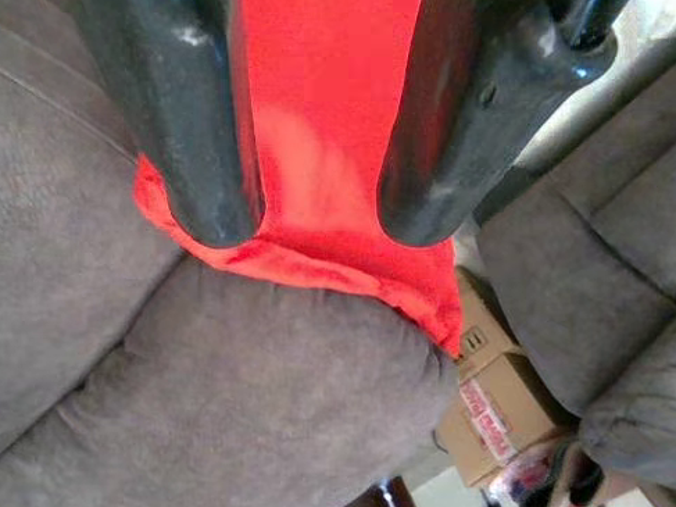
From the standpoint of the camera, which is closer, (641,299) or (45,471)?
(45,471)

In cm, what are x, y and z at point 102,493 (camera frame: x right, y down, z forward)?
(-21.5, 21.8, 49.9)

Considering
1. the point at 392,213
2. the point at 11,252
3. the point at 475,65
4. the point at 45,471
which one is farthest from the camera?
the point at 45,471

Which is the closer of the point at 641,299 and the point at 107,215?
the point at 107,215

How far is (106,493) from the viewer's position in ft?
1.636

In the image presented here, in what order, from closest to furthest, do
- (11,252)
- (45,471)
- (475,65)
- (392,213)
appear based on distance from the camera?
(475,65) → (392,213) → (11,252) → (45,471)

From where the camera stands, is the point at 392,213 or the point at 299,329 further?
the point at 299,329

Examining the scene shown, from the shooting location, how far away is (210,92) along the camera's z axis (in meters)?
0.060

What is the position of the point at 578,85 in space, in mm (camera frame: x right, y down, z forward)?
(26, -19, 64)

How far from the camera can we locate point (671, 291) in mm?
919

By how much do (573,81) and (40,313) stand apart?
435mm

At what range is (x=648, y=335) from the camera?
0.933 meters

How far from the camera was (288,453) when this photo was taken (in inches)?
18.75

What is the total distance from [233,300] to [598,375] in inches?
28.65

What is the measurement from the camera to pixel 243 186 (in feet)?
0.258

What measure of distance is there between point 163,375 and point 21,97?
24.0 cm

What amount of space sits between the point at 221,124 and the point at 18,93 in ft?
1.092

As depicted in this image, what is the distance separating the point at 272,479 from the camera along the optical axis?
49.3 centimetres

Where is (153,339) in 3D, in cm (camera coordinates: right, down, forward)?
(-15.6, 7.3, 46.7)

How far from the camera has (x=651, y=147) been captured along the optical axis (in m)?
0.929

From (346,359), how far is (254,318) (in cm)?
7.7

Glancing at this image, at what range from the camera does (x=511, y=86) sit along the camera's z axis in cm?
6.3
